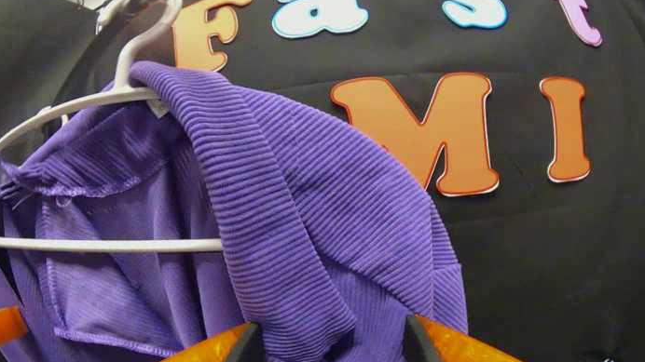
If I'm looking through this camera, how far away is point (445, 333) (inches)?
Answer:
4.5in
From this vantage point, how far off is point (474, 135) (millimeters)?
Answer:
629mm
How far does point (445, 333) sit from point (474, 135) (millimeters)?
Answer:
630mm
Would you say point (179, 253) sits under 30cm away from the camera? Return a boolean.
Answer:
true
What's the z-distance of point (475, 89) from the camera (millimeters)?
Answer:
619mm
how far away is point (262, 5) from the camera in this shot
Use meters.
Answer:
0.682m
